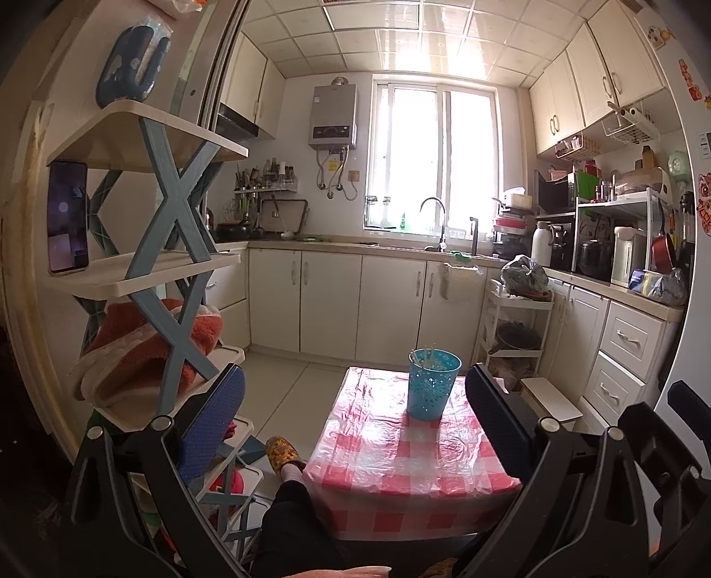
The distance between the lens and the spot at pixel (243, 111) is 1.5 meters.
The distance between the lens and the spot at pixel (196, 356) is 0.3 meters.
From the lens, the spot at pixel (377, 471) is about 0.5 meters away.
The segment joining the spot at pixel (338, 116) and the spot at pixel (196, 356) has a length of 2.0 meters.
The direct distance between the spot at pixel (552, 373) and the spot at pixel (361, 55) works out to 2.5 meters.
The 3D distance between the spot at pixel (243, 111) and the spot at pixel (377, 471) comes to 2.0 meters.
